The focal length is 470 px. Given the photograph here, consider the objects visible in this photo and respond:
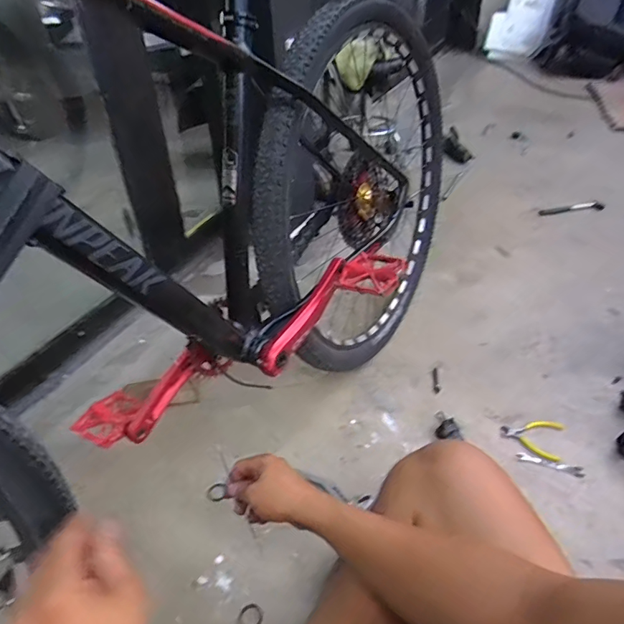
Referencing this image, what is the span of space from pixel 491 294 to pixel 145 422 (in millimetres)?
1095

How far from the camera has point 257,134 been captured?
662 mm

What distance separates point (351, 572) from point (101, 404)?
44.5 centimetres

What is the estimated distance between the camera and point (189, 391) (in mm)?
1009

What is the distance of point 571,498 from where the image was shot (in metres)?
0.827

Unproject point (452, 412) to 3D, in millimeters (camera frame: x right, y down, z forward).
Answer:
(293, 210, 971)

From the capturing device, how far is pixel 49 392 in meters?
1.038

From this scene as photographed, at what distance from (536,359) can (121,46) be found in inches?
45.70

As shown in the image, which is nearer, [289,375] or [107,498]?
[107,498]

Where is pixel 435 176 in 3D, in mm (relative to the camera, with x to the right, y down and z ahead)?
(320, -349, 1206)

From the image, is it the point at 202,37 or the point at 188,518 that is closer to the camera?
the point at 202,37

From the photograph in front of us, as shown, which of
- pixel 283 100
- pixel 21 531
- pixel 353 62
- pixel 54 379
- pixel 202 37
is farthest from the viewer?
pixel 353 62

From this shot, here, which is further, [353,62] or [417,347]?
[353,62]

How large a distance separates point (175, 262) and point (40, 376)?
481 mm

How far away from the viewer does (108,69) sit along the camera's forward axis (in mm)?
1002

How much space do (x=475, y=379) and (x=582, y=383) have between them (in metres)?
0.244

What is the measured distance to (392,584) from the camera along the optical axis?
19.16 inches

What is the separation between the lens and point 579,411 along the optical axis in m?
0.998

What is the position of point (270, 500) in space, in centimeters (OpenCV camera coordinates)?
(-5.1, 22.7, 56.3)

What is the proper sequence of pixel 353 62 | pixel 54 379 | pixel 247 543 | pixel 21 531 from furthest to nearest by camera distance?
1. pixel 353 62
2. pixel 54 379
3. pixel 247 543
4. pixel 21 531

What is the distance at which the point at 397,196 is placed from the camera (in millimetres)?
883

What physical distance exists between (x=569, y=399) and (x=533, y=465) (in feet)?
0.728

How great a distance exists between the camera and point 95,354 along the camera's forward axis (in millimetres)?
1139
